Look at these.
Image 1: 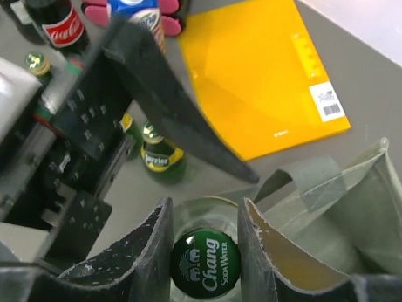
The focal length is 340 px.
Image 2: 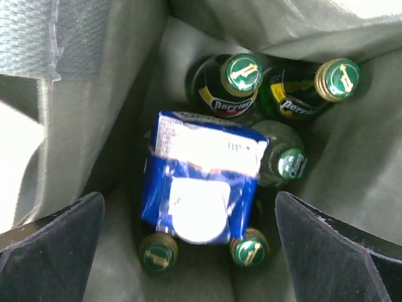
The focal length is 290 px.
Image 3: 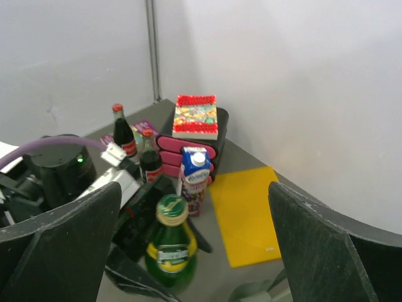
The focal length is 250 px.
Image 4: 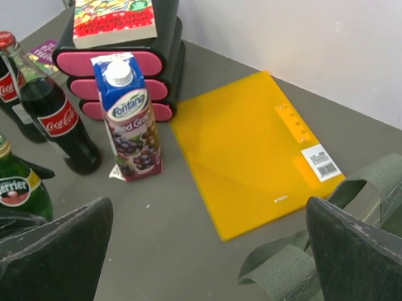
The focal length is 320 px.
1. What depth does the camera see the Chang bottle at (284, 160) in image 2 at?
roughly 22.0cm
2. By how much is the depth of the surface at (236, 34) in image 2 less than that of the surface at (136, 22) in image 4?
27.9cm
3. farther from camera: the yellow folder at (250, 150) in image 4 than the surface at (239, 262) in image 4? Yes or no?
yes
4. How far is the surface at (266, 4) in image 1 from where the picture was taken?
roughly 67.9cm
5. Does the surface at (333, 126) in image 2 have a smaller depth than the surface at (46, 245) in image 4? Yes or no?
no
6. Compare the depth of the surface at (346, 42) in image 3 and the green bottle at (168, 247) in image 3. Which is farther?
the surface at (346, 42) in image 3
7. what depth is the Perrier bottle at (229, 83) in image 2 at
roughly 19.5cm
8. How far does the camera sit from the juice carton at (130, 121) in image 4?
roughly 47.0cm
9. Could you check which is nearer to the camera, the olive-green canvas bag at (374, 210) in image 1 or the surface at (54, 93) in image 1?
the surface at (54, 93) in image 1
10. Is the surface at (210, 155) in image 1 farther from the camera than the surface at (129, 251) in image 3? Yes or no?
no
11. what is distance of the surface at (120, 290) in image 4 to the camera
roughly 49.5cm
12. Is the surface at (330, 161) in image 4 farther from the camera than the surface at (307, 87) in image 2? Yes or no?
yes
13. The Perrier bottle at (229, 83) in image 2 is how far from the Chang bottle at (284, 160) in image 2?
roughly 7.3cm
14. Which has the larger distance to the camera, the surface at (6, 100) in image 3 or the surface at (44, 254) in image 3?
the surface at (6, 100) in image 3
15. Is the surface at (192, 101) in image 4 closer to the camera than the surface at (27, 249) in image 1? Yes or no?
no
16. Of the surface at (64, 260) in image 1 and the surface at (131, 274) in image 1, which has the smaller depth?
the surface at (131, 274) in image 1
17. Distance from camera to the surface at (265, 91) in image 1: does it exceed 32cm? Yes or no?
yes
